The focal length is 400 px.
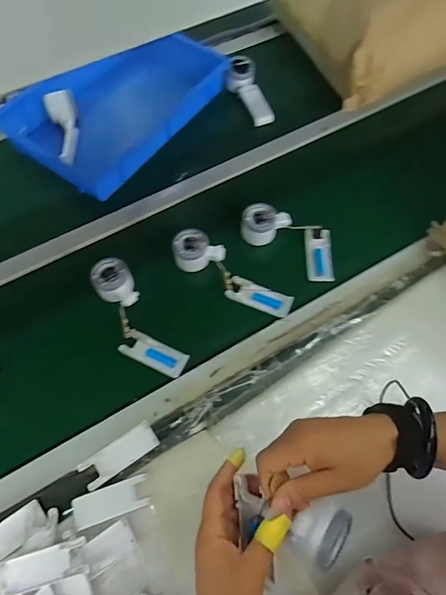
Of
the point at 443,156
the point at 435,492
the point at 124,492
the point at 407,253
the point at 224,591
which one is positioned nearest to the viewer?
the point at 224,591

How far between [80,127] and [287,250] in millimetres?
494

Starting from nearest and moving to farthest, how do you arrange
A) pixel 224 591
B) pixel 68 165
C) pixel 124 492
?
pixel 224 591, pixel 124 492, pixel 68 165

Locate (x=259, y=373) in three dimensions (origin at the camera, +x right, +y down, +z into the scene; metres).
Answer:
(0.057, 0.116, 0.606)

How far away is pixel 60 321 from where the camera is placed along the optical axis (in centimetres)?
79.0

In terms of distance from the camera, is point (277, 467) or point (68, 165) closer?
point (277, 467)

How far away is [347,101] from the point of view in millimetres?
802

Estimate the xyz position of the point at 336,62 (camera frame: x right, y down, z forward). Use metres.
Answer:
(0.233, -0.484, 0.814)

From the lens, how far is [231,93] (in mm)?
860

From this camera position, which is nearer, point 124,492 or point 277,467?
point 277,467

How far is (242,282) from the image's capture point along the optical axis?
0.67m

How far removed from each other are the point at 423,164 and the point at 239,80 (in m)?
0.64

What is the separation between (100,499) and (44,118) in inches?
28.84

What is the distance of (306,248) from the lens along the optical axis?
703 millimetres

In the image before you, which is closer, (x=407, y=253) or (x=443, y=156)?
(x=407, y=253)

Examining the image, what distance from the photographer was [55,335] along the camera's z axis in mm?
786

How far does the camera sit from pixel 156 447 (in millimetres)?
555

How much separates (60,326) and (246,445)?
1.476 ft

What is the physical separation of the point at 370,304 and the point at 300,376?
17.8 cm

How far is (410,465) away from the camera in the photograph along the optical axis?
0.36 metres

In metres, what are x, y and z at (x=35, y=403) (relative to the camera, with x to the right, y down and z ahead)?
(-0.358, 0.202, 0.755)

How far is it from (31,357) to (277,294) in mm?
488

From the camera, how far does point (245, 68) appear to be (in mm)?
857
